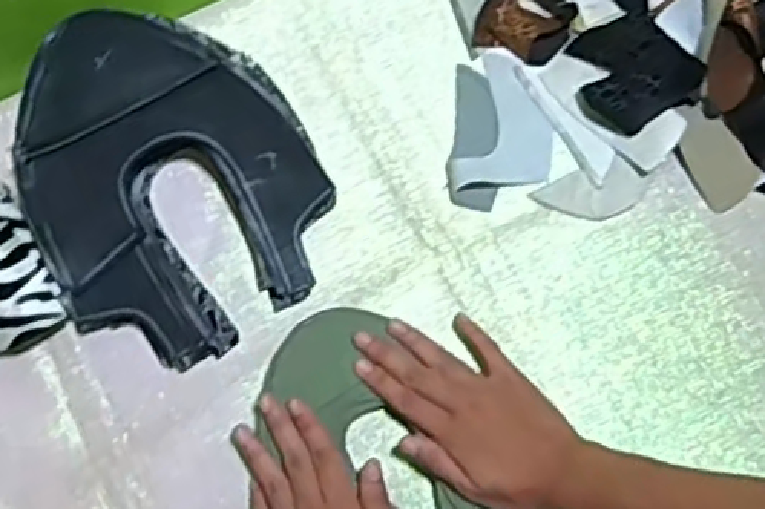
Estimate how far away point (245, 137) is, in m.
0.595
